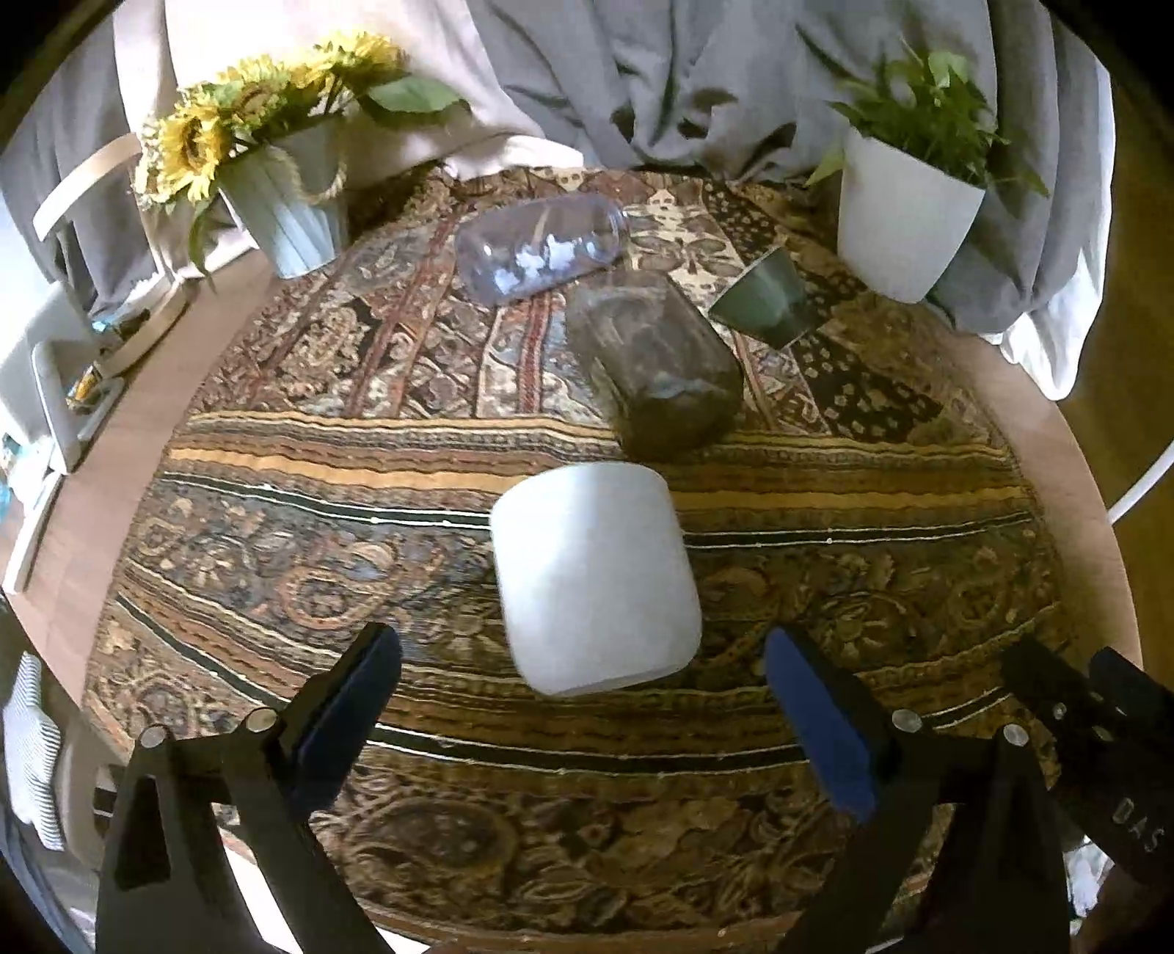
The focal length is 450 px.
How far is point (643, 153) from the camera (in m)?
0.390
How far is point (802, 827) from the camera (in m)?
0.128
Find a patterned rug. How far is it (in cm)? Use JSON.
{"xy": [328, 481], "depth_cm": 22.4}
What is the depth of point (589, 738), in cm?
15.5
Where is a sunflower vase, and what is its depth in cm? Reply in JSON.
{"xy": [279, 194], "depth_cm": 28.2}
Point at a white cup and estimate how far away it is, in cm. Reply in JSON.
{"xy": [596, 588], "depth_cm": 12.8}
